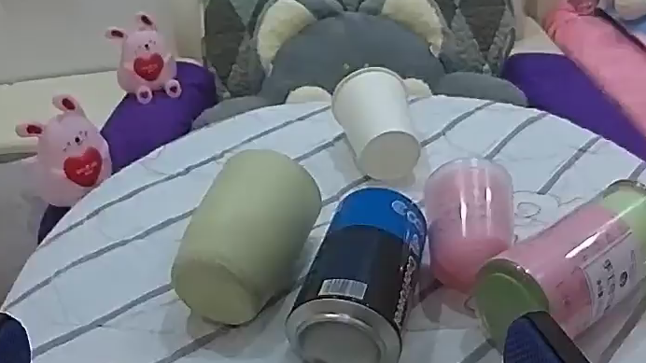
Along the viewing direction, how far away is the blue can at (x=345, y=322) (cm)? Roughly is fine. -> About 28 centimeters
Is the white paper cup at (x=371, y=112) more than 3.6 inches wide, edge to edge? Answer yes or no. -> No
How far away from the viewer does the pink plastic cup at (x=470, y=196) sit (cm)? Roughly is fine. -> About 35 centimeters
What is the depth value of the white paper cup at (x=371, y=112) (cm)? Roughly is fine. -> About 47 centimeters
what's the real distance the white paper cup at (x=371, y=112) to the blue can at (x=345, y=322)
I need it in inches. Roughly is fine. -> About 9 inches
